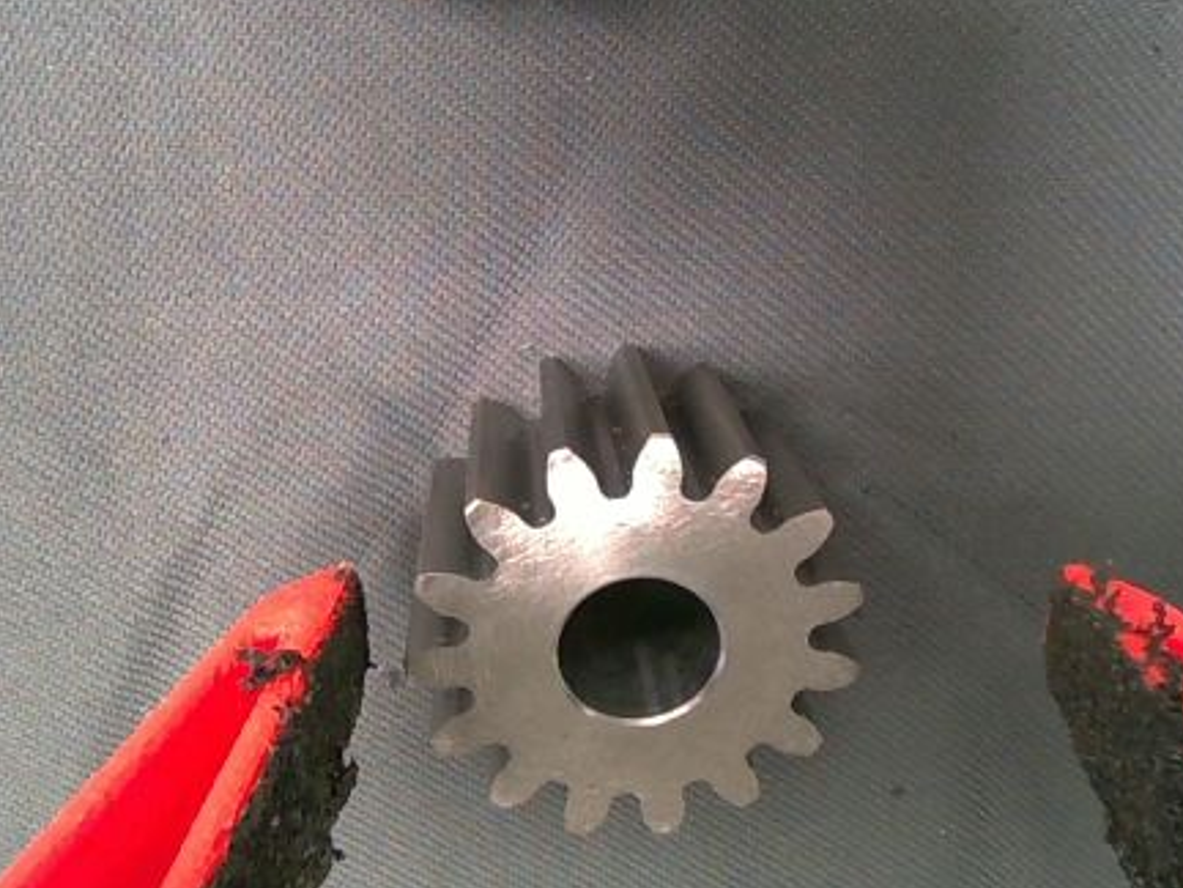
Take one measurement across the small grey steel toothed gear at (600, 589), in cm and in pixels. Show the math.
Actual size ≈ 3.8 cm
Edge pixels: (421, 565), (828, 621)
Size in the image = √((828 − 421)² + (621 − 565)²) = 411 px
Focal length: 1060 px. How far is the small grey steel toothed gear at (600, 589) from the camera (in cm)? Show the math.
Depth = focal length × actual size / size in the image = 1060 × 3.8 / 411 = 9.8 cm
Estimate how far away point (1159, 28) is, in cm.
10.9
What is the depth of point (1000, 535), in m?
0.12
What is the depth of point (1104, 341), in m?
0.12
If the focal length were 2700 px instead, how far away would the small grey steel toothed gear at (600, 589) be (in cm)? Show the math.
Depth = focal length × actual size / size in the image = 2700 × 3.8 / 411 = 25.0 cm
